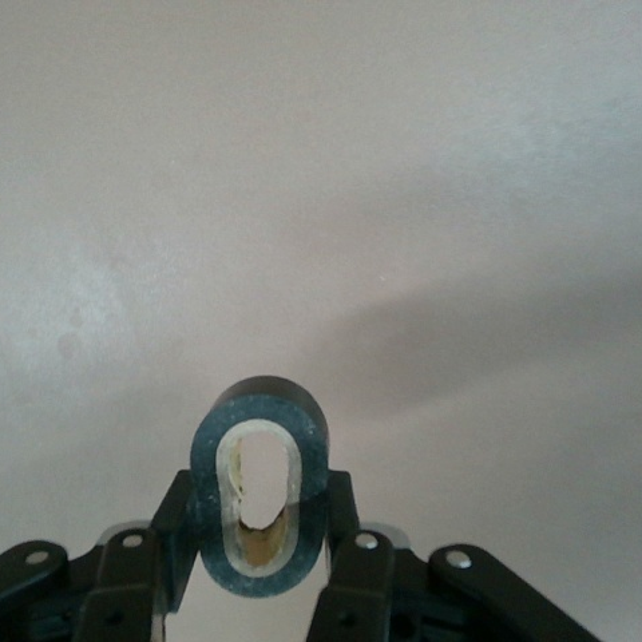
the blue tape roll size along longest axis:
6.2 cm
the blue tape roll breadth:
3.6 cm
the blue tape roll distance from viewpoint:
14.7 cm
